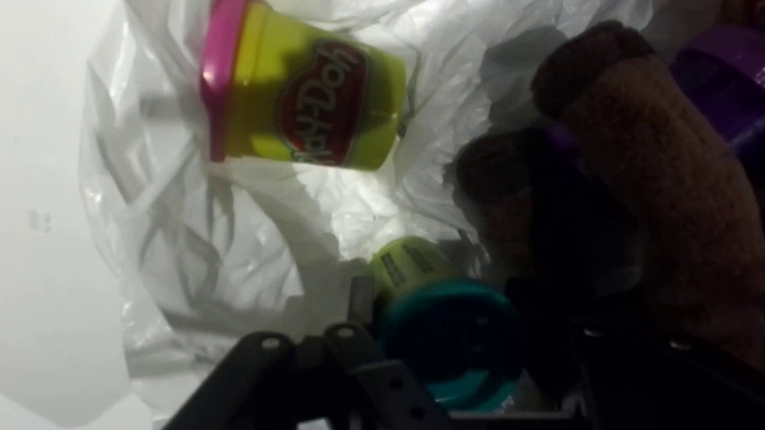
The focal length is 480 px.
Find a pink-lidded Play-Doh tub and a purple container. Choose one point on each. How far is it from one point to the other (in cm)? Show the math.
Pink-lidded Play-Doh tub: pixel (311, 98), depth ≈ 12.9 cm
Purple container: pixel (724, 88), depth ≈ 13.6 cm
Difference in the image plane ≈ 11.5 cm
Depth difference = 13.6 − 12.9 = 0.7 cm
Distance = √(difference in the image plane² + depth difference²) = √(11.5² + 0.7²) = 11.5 cm
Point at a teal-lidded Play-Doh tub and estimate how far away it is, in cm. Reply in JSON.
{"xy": [447, 330], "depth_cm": 14.1}
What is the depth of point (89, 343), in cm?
23.4
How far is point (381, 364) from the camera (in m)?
0.103
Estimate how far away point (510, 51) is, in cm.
15.7
